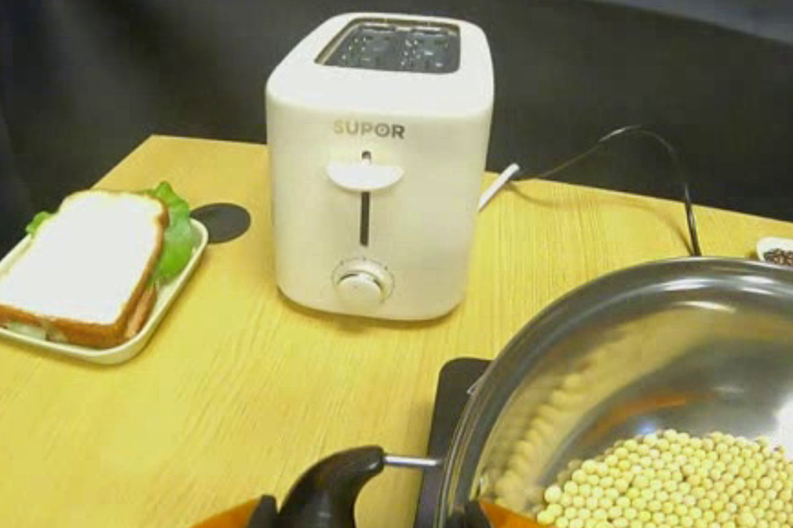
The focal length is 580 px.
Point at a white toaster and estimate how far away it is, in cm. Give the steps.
Position in the image: (380, 84)
Edges: (271, 166), (485, 166)
Span in the image = 485 - 271 = 214 px
Actual span ~ 10.4 cm
Depth = focal length * actual span / span in the image = 580 * 10.4 / 214 = 28.2 cm
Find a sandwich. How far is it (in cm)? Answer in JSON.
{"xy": [112, 243], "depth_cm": 31.3}
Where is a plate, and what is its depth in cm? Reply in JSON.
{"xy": [64, 349], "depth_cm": 27.2}
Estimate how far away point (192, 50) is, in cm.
51.9
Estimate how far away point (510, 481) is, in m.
0.178
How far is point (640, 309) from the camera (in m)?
0.200
